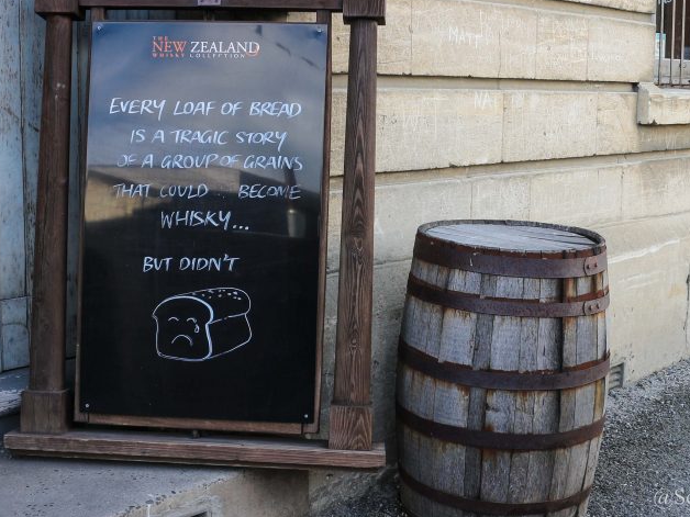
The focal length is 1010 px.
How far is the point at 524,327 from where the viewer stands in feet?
10.3

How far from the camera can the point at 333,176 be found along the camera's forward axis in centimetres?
350

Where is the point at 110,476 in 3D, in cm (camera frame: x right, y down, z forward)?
(-70, 65, 303)

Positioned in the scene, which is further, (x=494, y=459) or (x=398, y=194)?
(x=398, y=194)

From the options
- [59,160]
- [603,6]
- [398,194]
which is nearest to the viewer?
[59,160]

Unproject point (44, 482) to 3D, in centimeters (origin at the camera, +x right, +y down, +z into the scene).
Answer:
(-87, 65, 296)

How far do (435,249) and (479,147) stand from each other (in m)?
1.05

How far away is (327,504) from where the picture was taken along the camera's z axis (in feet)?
11.7

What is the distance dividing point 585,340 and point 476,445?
476 millimetres

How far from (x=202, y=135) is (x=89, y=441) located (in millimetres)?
981

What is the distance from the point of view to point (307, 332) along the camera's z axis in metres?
3.12

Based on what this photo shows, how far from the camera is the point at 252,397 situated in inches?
123

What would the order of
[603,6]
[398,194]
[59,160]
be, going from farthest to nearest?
[603,6] > [398,194] > [59,160]

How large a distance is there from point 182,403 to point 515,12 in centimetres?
228

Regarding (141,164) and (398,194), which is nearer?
(141,164)

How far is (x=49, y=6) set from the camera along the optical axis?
3.02 meters

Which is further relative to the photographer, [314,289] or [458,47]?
[458,47]

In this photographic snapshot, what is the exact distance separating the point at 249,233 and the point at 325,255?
0.24m

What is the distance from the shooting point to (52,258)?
3.06m

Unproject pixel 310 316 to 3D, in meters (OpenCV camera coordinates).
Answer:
(-0.11, 0.18, 3.12)

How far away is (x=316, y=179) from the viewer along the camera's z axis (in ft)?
10.1

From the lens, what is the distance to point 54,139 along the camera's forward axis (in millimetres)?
3031

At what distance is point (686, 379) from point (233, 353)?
10.0ft
